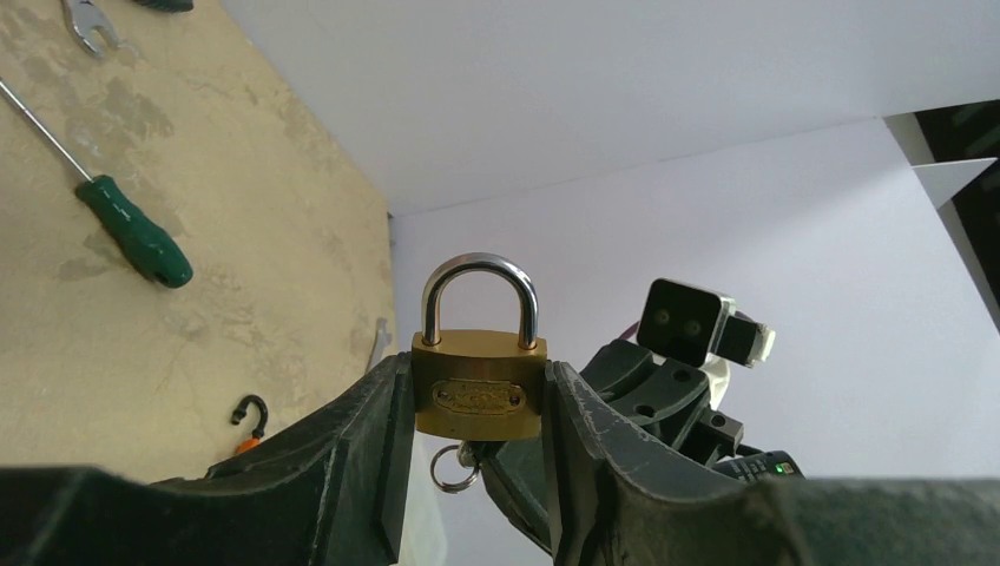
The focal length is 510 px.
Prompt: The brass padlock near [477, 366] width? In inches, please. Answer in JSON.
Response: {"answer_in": 1.4}

